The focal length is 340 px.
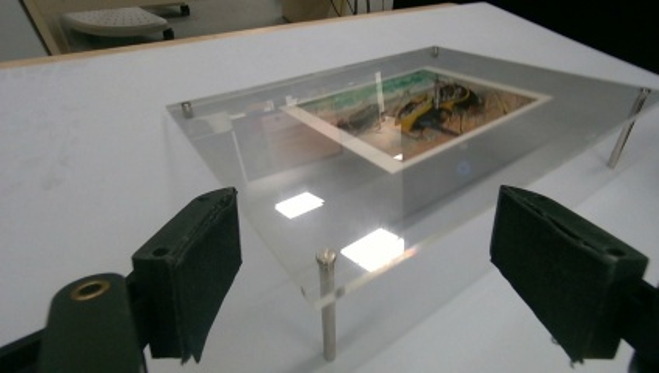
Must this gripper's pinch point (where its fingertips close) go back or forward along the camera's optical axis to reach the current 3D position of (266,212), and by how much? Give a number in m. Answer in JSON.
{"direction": "forward", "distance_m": 0.054}

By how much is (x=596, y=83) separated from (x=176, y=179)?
351 mm

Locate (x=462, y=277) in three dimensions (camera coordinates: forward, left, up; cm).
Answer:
(20.6, -8.1, -5.5)

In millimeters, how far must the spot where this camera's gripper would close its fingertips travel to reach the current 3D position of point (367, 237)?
36

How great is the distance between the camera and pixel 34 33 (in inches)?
40.73

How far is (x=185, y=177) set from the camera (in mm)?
242

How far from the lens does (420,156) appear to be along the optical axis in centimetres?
19.8

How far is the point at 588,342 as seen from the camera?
2.61 inches

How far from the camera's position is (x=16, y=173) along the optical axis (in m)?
0.231

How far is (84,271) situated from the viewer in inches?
7.33

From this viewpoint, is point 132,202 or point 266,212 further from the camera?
point 132,202

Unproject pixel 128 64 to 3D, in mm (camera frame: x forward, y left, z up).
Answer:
(347, 209, 127)

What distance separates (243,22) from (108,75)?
168.6cm

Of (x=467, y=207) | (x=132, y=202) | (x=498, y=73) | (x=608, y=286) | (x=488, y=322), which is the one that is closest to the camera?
(x=608, y=286)

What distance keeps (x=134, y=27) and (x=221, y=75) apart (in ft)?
4.901

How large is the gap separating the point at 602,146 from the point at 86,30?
6.085ft

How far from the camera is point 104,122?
0.912ft

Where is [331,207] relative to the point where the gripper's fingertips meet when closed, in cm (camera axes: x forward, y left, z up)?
(5.1, 0.9, -0.3)

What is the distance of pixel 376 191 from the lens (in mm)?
172

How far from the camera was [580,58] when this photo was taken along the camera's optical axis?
0.470m

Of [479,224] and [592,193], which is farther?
[592,193]

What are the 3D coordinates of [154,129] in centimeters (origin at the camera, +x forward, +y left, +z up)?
(27.7, 14.4, 4.7)

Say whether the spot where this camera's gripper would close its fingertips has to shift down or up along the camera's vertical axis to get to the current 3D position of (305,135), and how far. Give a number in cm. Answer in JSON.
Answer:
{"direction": "up", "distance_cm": 4.2}

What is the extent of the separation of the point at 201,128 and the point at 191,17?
184.4 cm

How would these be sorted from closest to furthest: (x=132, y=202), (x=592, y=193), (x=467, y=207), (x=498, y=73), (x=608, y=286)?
(x=608, y=286) < (x=467, y=207) < (x=132, y=202) < (x=592, y=193) < (x=498, y=73)

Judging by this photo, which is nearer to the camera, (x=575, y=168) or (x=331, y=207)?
(x=331, y=207)

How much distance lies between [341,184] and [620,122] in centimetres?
19.8
